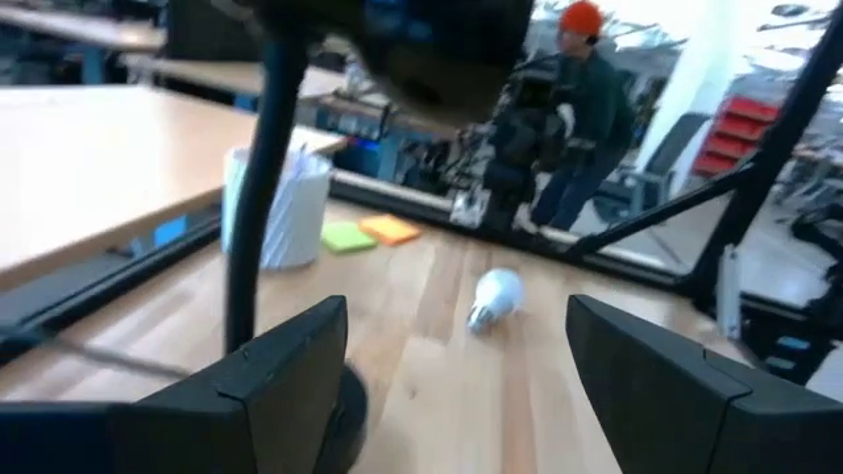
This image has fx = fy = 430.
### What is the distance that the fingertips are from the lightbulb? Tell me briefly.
Roughly 403 mm.

